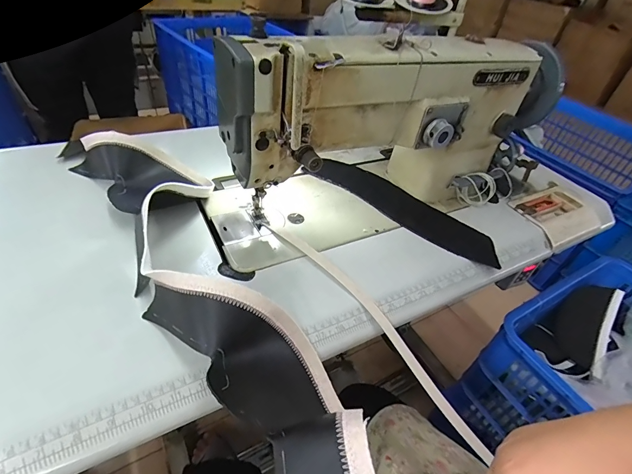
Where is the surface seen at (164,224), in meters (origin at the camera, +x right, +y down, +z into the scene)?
(-0.204, -0.016, 0.465)

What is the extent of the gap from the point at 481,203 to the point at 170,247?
0.489m

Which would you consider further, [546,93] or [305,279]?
[546,93]

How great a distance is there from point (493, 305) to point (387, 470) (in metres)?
1.084

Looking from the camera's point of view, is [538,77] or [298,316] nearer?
[298,316]

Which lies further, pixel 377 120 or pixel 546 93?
pixel 546 93

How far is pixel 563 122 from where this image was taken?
184.4cm

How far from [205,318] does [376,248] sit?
264 mm

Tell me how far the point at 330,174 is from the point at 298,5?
2125 millimetres

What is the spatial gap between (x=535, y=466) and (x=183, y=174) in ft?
1.747

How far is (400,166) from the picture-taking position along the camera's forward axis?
23.05 inches

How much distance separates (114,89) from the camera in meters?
1.273

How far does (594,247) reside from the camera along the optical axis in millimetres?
1274

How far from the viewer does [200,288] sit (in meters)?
0.314

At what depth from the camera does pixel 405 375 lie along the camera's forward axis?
107.8 cm

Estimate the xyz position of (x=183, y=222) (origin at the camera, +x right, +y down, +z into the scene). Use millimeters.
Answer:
(-182, -20, 474)

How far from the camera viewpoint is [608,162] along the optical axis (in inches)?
71.82

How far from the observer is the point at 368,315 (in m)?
0.406

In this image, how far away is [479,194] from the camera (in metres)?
0.568

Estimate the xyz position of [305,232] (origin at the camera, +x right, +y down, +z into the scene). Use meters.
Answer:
(-0.015, -0.006, 0.489)

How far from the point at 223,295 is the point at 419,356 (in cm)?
97.8

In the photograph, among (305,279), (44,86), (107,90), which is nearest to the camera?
(305,279)

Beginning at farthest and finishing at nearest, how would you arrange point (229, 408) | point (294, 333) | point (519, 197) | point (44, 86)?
point (44, 86) → point (519, 197) → point (294, 333) → point (229, 408)
